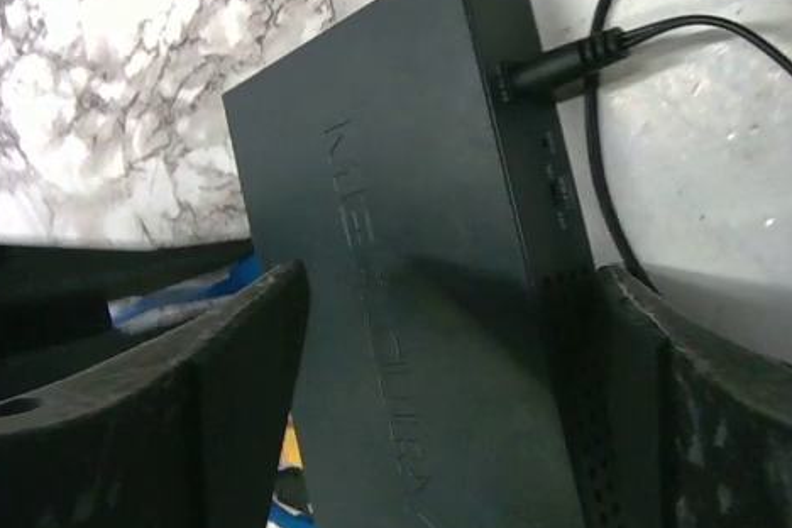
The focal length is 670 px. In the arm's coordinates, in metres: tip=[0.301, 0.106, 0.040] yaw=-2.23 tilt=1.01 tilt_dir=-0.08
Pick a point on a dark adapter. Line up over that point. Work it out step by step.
Dark adapter: at (422, 195)
Going straight down, the gripper lands at: (448, 282)
Gap right in the image ≈ -0.007 m
Gap up in the image ≈ 0.020 m
Image right, in the arm's axes = (cos(yaw), sin(yaw)) = (cos(-2.23), sin(-2.23)) = (-0.612, -0.790)
Image up, in the arm's axes = (-sin(yaw), cos(yaw)) = (0.790, -0.612)
Move = gap right · image right + gap up · image up = -0.007 · (-0.612, -0.790) + 0.020 · (0.790, -0.612) = (0.020, -0.007) m
New position = tip + move = (0.301, 0.106) + (0.020, -0.007) = (0.321, 0.099) m
Length of the move = √(0.020² + (-0.007)²) = 0.021 m
Lined up before moving (within 0.02 m)? 0.021 ≥ 0.02, so no
